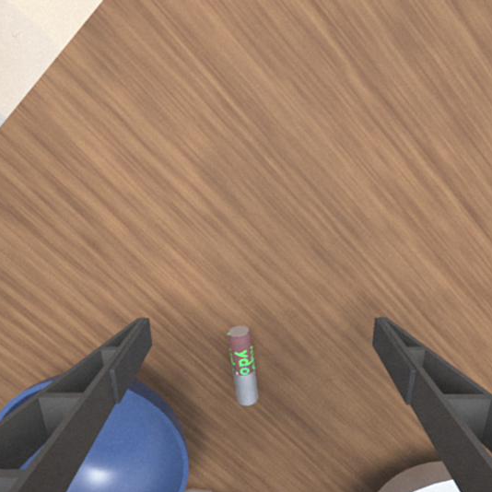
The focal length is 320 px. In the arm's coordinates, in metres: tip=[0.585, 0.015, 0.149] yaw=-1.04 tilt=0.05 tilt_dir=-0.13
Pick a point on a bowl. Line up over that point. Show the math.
Bowl: pixel (128, 448)
Going straight down, the gripper lands at: (258, 288)
Offset right in the picture ≈ -0.094 m
Offset up in the picture ≈ -0.118 m
Picture right, in the arm's axes = (cos(yaw), sin(yaw)) = (cos(-1.04), sin(-1.04)) = (0.506, -0.862)
Picture up, in the arm's axes = (-sin(yaw), cos(yaw)) = (0.862, 0.506)
Move = offset right * picture right + offset up * picture up = -0.094 * (0.506, -0.862) + (-0.118) * (0.862, 0.506) = (-0.149, 0.021) m
Target = tip + move = (0.585, 0.015) + (-0.149, 0.021) = (0.436, 0.036) m
Length of the move = sqrt((-0.149)^2 + 0.021^2) = 0.150 m
Already lined up (within 0.02 m)? 0.150 >= 0.02, so no
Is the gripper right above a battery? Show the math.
Battery: pixel (243, 365)
Going straight down, the gripper lands at: (258, 288)
Offset right in the picture ≈ -0.010 m
Offset up in the picture ≈ -0.046 m
Picture right, in the arm's axes = (cos(yaw), sin(yaw)) = (cos(-1.04), sin(-1.04)) = (0.506, -0.862)
Picture up, in the arm's axes = (-sin(yaw), cos(yaw)) = (0.862, 0.506)
Move = offset right * picture right + offset up * picture up = -0.010 * (0.506, -0.862) + (-0.046) * (0.862, 0.506) = (-0.045, -0.015) m
Target = tip + move = (0.585, 0.015) + (-0.045, -0.015) = (0.540, 0.000) m
Length of the move = sqrt((-0.045)^2 + (-0.015)^2) = 0.047 m
Lined up (within 0.02 m)? 0.047 >= 0.02, so no
